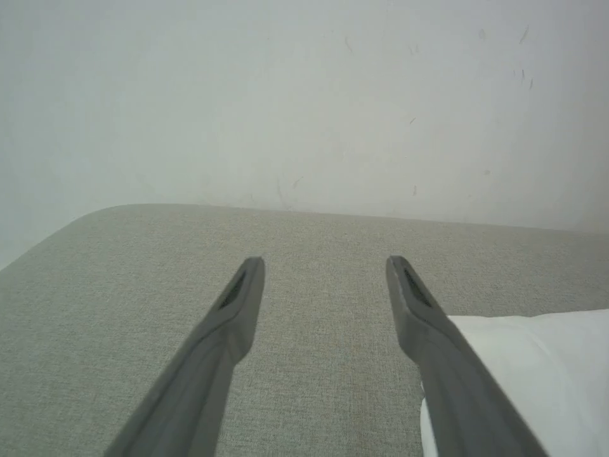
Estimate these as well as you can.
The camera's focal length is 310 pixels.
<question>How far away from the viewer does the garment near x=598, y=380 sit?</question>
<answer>about 8.3 inches</answer>
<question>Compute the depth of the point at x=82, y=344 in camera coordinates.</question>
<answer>about 10.4 inches</answer>
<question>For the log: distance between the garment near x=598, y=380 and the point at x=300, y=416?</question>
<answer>about 8.9 inches</answer>
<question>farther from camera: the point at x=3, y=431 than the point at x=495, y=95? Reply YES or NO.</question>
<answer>NO</answer>
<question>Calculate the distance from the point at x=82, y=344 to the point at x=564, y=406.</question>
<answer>about 14.5 inches</answer>
